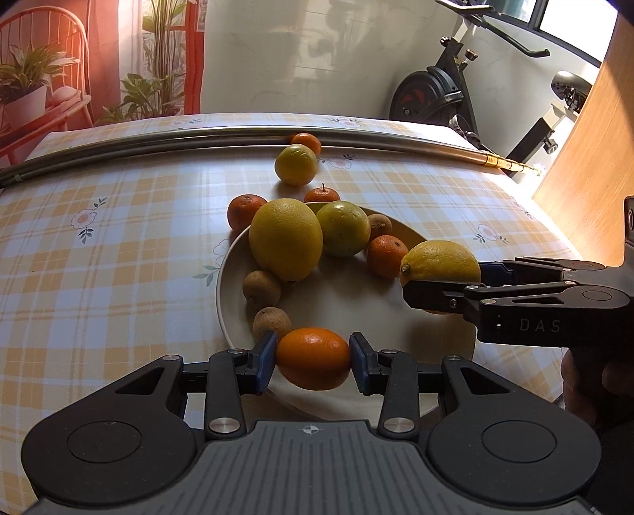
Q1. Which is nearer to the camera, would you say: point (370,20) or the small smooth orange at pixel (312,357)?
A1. the small smooth orange at pixel (312,357)

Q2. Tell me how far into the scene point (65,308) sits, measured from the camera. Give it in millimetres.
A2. 176 millimetres

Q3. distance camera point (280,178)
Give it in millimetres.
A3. 310 millimetres

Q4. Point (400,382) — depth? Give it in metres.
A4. 0.080 metres

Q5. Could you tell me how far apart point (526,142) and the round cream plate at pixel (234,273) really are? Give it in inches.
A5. 40.0 inches

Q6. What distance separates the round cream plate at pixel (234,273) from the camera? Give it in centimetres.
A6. 20.5 centimetres

